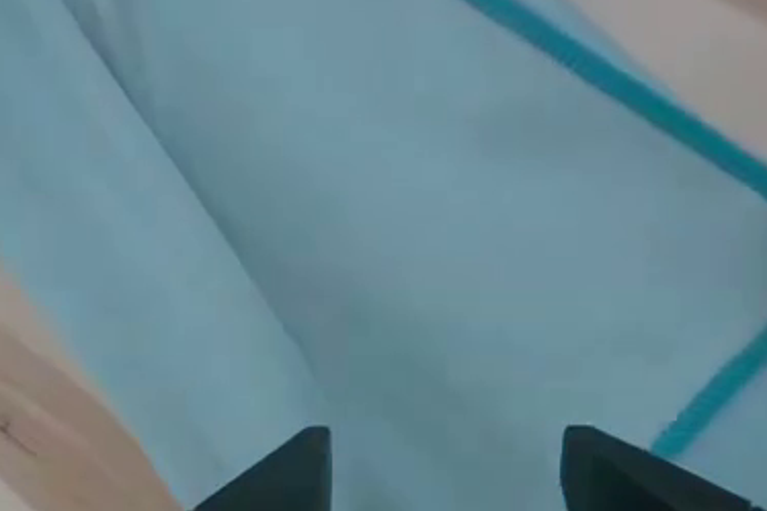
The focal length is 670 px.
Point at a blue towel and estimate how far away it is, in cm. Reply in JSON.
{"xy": [355, 208], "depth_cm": 18.3}
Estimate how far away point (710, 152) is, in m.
0.16
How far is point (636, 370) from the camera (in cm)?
16.2
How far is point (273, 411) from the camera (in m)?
0.18
